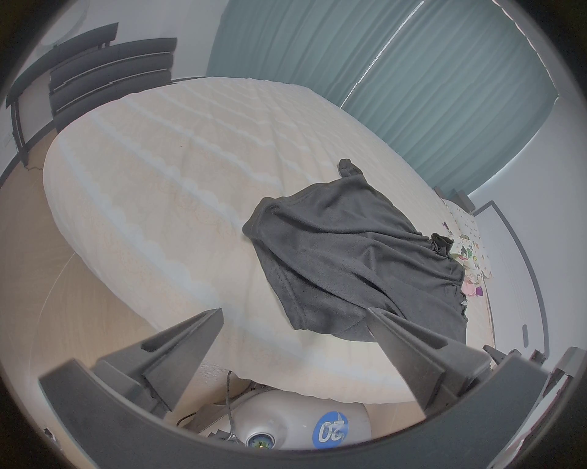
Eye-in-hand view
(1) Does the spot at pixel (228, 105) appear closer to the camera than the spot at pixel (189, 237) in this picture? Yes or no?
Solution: no
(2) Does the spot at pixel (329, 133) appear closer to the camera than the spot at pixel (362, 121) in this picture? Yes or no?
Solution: yes
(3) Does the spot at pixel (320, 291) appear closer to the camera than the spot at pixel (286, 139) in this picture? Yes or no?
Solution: yes
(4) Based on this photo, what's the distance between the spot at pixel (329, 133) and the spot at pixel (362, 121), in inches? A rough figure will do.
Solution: 49 inches
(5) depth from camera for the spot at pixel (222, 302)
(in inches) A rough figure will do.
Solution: 5 inches
